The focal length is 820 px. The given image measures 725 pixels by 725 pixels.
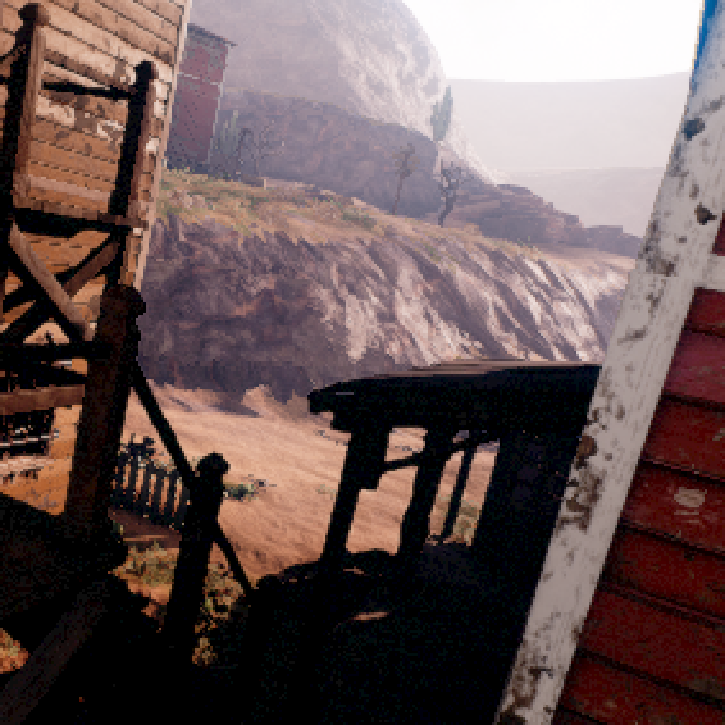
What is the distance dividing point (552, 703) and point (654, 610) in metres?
0.46

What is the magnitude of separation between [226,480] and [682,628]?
14.3 m

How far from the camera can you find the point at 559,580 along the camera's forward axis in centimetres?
285

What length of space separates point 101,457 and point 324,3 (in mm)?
79410

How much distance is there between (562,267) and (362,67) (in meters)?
39.9

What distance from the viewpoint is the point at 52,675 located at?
3299 millimetres

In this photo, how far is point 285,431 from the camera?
73.5 feet

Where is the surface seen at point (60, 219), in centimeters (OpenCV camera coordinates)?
(-218, -102, 558)

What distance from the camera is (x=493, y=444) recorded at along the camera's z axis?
26017mm

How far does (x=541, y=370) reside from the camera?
10317 millimetres

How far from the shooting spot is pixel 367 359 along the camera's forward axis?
28.4 metres

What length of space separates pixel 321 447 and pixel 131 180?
15777 millimetres

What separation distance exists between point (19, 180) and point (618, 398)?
397 cm

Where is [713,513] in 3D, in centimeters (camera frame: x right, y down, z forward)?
(101, 47, 275)

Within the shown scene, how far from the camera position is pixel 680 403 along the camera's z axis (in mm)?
2768

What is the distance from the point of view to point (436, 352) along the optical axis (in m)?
30.5

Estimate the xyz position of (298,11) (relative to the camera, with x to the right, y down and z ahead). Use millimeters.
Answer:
(-6362, -30235, 73281)

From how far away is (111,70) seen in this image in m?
8.70
